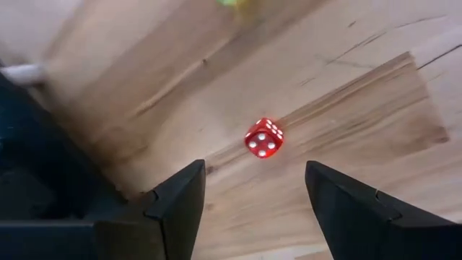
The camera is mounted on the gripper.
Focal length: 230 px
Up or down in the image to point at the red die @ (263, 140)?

Up.

